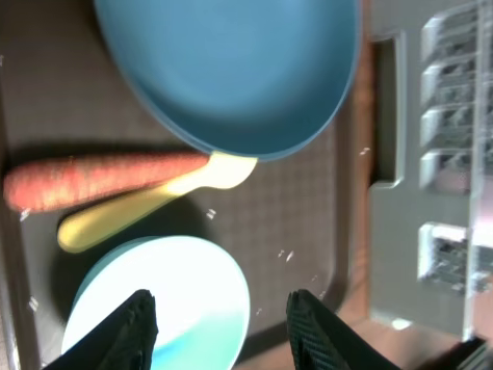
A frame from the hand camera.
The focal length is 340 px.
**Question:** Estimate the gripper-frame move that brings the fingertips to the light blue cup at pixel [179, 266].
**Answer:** 2.7 centimetres to the left, 7.9 centimetres down and 11.4 centimetres forward

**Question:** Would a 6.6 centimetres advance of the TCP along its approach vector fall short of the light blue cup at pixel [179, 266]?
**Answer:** yes

